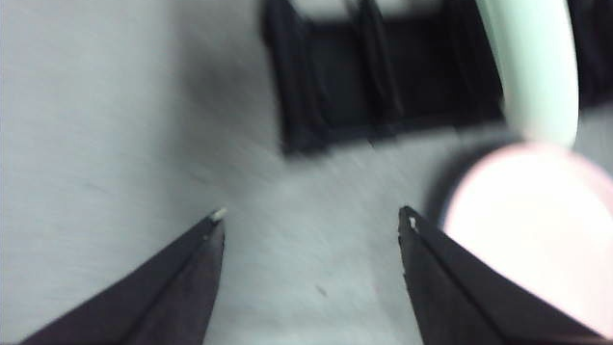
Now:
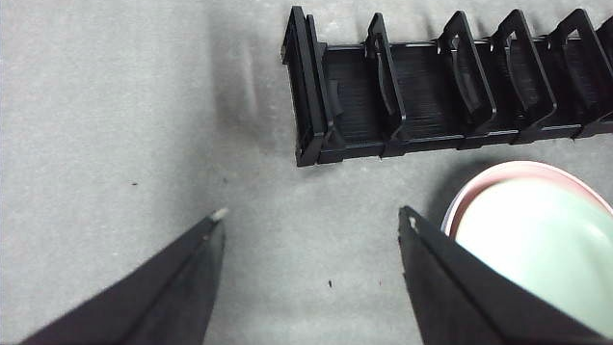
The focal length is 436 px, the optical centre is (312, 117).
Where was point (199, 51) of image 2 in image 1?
[163, 31]
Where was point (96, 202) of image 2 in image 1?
[52, 212]
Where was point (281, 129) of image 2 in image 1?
[262, 118]
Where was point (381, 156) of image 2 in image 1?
[373, 144]
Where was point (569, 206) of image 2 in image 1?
[579, 191]
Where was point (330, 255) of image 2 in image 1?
[320, 258]
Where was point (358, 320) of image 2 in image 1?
[352, 327]
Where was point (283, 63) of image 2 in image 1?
[262, 42]
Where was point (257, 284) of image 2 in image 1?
[240, 295]
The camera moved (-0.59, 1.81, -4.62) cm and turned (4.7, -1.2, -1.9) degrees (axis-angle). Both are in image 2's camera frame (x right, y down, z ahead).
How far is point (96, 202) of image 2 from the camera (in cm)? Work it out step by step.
Match in image 1: (52, 212)
Lens distortion: small
With the camera's turn undone = (52, 212) rotated by (-4.7, 1.2, 1.9) degrees = (55, 240)
Parallax in x = 55 - 96 = -41 px
Pixels from centre = 55 - 312 = -257 px
Depth = (focal length * move right - pixels from centre * move ahead) / parallax = (436 * (-0.59) - (-257) * (-4.62)) / (-41) = (-257.24 - 1187.34) / (-41) = -1444.58 / (-41) = 35.2 cm
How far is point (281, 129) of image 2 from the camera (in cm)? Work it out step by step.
Match in image 1: (262, 118)
Lens distortion: small
With the camera's turn undone = (262, 118) rotated by (-4.7, 1.2, 1.9) degrees = (270, 152)
Parallax in y = 152 - 129 = 23 px
Pixels from centre = 152 - 117 = 35 px
Depth = (focal length * move down - pixels from centre * move ahead) / parallax = (436 * 1.81 - 35 * (-4.62)) / 23 = (789.16 - (-161.7)) / 23 = 950.86 / 23 = 41.3 cm
